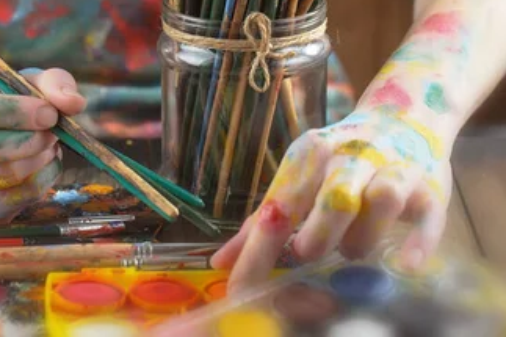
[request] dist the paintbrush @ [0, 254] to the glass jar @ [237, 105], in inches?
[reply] 6.7 in
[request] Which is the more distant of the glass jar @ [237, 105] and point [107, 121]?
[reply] Point [107, 121]
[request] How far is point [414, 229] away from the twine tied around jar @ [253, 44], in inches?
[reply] 5.7 in
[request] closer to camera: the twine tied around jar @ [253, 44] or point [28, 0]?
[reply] The twine tied around jar @ [253, 44]
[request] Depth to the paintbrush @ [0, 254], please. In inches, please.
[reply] 43.7 in
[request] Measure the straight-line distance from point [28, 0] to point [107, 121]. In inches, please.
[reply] 4.2 in
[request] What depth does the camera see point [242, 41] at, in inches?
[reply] 44.3 in
